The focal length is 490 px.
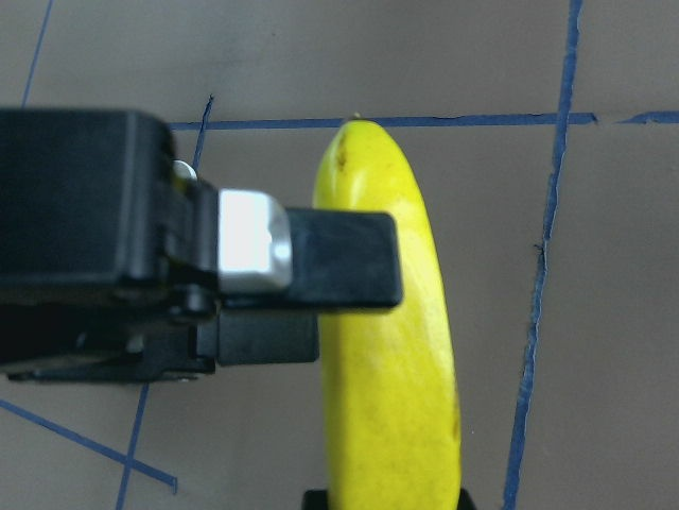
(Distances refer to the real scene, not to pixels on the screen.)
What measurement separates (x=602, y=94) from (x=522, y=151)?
7.4cm

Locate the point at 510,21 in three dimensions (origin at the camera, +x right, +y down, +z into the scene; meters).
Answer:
(0.154, -0.210, 0.444)

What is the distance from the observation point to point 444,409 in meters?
0.12

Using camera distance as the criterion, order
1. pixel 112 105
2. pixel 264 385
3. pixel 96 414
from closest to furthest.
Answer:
pixel 264 385, pixel 96 414, pixel 112 105

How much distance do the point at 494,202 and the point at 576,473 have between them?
218mm

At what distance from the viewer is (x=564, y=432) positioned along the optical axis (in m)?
0.37

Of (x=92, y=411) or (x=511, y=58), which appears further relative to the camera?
(x=92, y=411)

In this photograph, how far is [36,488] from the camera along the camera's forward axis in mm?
609

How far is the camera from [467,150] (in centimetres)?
44.1

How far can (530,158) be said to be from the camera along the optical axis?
414 mm

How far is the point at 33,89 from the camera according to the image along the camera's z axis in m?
0.78

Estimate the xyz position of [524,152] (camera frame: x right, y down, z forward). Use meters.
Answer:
(0.156, -0.086, 0.418)

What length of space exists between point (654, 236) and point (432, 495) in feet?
1.08

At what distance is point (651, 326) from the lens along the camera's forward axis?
0.35 metres

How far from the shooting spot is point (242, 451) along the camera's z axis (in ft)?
1.60

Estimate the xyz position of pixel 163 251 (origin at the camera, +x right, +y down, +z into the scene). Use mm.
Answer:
(-28, 0, 79)

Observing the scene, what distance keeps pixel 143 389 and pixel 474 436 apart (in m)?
0.37

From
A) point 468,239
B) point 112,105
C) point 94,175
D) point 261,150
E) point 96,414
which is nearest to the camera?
point 94,175

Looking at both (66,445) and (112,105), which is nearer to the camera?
(66,445)

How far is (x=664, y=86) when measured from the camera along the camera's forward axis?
1.243 ft

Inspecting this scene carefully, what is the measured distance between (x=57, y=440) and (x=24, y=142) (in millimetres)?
662

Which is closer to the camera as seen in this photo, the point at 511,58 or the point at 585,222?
the point at 585,222

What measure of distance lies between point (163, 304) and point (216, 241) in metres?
0.01
